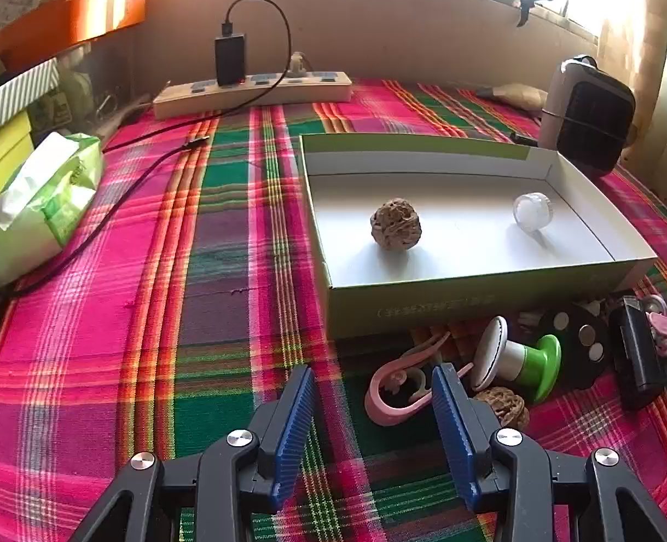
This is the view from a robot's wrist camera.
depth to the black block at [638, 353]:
12 cm
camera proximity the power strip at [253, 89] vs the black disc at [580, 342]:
The black disc
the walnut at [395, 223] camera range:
18 cm
